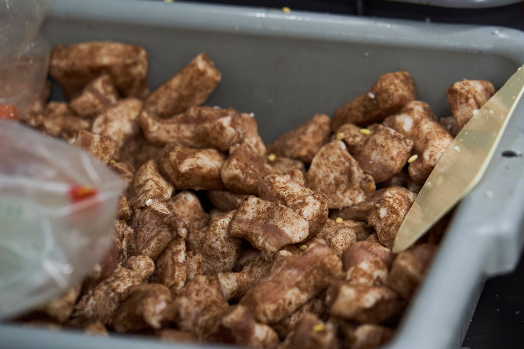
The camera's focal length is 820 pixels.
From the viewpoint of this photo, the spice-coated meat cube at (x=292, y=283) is 46.3 centimetres away.
